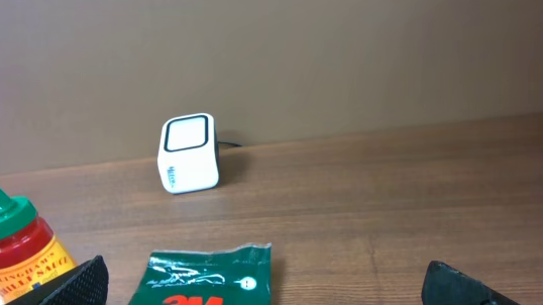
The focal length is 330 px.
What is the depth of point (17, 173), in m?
0.707
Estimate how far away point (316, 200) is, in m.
0.447
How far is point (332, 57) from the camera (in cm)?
56.0
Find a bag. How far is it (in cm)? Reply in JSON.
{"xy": [202, 295], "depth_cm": 30.6}
